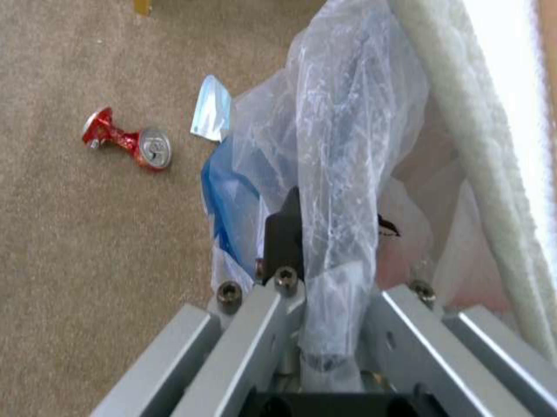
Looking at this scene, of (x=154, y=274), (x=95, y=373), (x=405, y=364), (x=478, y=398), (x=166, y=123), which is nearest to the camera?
(x=478, y=398)

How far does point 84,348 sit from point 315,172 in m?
0.39

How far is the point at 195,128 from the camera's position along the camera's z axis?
53.6 cm

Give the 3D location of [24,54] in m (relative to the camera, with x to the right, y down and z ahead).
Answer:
(-0.429, -0.200, 0.473)

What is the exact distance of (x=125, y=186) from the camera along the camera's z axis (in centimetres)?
45.1

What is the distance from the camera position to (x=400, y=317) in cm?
8.2

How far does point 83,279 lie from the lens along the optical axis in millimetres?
384

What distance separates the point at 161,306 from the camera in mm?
408

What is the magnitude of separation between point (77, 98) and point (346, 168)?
53.9cm

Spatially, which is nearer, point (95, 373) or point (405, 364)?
point (405, 364)

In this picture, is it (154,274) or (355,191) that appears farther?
(154,274)

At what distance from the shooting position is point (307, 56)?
0.381ft

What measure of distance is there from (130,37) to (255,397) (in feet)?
2.12

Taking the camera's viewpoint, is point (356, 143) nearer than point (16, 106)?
Yes

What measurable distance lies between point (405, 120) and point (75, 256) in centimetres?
44.1

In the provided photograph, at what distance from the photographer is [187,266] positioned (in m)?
0.44

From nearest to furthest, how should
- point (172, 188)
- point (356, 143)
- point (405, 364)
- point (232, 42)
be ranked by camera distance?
1. point (405, 364)
2. point (356, 143)
3. point (172, 188)
4. point (232, 42)

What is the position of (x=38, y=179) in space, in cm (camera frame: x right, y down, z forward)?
(-35.1, -3.5, 40.9)

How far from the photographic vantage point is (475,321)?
0.264 feet

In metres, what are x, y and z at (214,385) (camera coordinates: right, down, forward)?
(-0.014, 0.029, 0.063)

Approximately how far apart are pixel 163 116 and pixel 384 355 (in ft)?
1.74

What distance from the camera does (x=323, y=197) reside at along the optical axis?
3.99 inches

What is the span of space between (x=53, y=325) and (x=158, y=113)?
0.31 m
